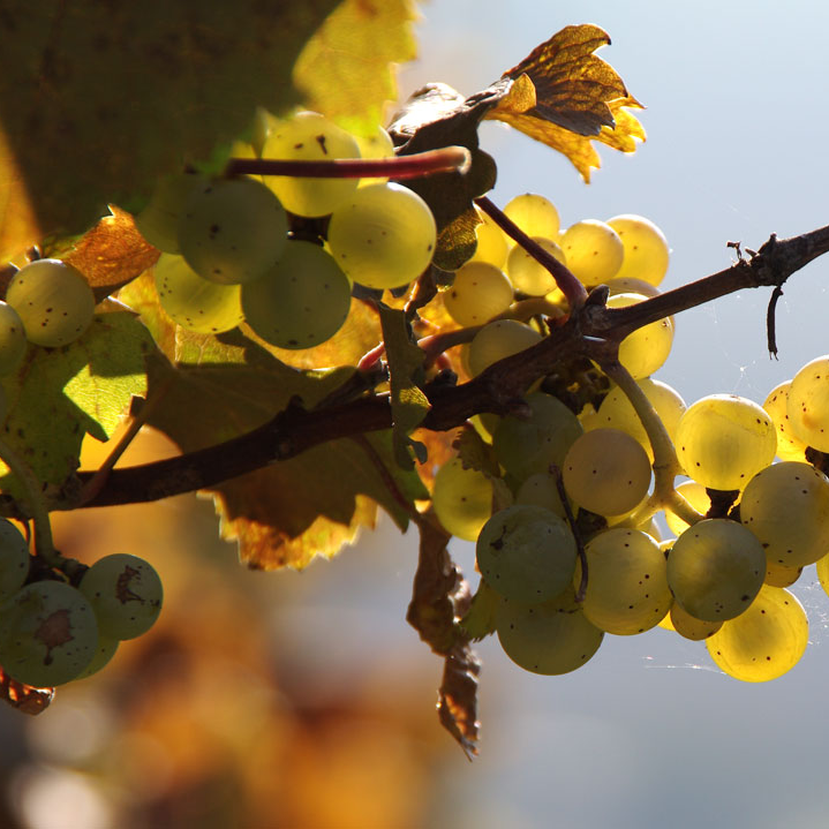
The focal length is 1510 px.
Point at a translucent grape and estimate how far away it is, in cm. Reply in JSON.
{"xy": [625, 582], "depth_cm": 20.1}
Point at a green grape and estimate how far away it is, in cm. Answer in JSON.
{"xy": [233, 231], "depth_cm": 17.5}
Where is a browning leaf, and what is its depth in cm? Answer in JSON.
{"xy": [12, 688], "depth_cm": 21.4}
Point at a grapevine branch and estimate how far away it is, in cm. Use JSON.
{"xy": [459, 399], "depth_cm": 21.1}
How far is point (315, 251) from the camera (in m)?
0.187
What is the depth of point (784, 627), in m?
0.214
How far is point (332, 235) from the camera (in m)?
0.187
